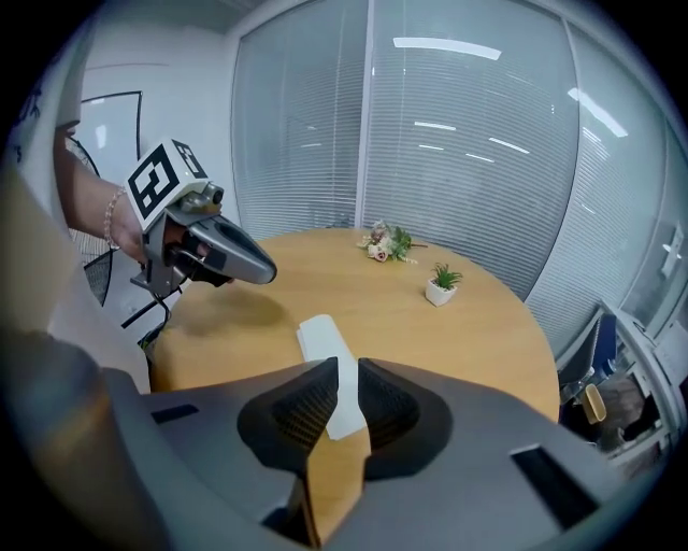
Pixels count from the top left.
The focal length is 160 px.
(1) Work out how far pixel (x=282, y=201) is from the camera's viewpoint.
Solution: roughly 1052 mm
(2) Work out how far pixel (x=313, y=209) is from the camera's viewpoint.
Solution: roughly 988 mm
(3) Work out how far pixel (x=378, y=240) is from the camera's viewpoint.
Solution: roughly 543 mm
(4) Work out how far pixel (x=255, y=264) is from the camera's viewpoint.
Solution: roughly 169 mm
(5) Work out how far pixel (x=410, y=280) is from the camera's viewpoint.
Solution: roughly 434 mm
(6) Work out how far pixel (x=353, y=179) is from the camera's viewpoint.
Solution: roughly 810 mm
